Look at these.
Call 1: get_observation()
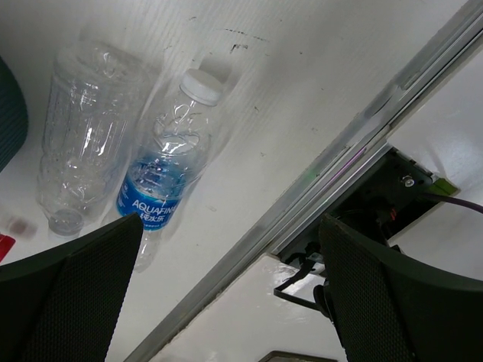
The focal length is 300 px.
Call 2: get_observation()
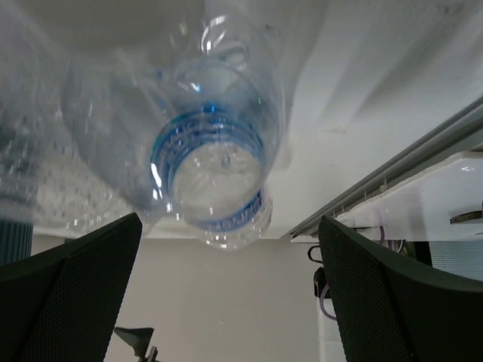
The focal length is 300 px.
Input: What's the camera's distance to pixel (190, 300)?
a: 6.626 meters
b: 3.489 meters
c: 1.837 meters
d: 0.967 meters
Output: d
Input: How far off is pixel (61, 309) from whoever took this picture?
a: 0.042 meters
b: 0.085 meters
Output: b
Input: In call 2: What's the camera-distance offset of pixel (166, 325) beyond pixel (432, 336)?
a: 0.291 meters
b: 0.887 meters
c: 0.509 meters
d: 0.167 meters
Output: b
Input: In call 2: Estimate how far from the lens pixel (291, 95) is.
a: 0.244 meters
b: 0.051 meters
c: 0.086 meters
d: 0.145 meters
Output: d
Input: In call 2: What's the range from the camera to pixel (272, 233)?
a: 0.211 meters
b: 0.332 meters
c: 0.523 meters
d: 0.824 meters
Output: d
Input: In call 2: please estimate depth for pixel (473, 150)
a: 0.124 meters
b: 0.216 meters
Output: b
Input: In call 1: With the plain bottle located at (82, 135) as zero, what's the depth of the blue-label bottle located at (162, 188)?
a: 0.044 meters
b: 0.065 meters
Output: a
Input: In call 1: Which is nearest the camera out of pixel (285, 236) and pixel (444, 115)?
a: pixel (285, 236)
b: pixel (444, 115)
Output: b
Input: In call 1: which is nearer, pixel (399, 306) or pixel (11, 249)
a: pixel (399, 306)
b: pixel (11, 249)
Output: a
